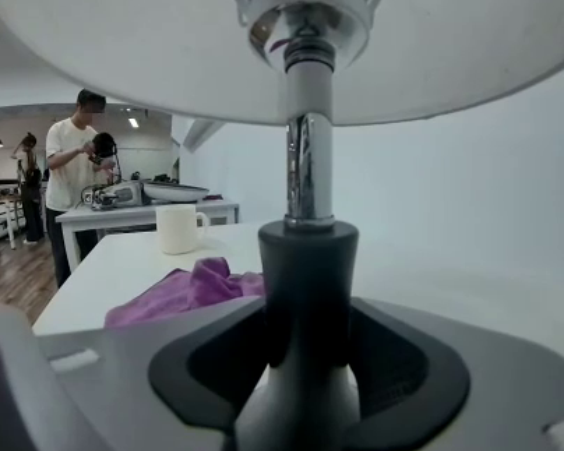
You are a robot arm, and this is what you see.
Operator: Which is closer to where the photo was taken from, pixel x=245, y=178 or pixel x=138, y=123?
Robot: pixel x=245, y=178
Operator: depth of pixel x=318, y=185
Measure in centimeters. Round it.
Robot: approximately 8 centimetres
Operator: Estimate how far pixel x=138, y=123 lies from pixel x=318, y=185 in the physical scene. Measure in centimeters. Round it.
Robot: approximately 499 centimetres
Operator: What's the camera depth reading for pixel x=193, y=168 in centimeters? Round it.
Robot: approximately 266 centimetres
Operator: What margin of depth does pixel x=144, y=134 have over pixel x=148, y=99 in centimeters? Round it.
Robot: approximately 363 centimetres
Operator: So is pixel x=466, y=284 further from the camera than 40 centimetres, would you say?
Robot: no
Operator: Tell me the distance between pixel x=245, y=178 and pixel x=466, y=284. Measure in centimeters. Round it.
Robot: approximately 104 centimetres
